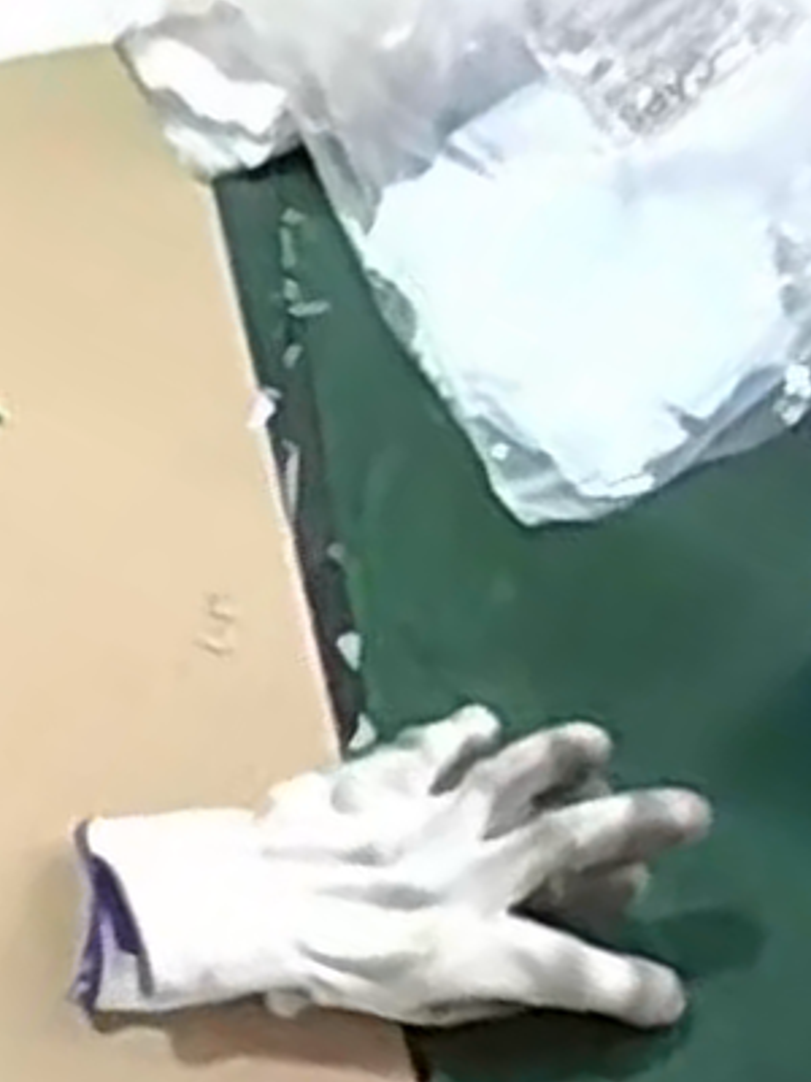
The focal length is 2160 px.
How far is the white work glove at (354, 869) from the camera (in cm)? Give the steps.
Endpoints: (77, 834), (702, 834)
Physical size ≈ 18.4 cm
Size in pixels = 702 − 77 = 625 px
Distance from the camera = focal length × physical size / size in pixels = 2160 × 18.4 / 625 = 63.6 cm
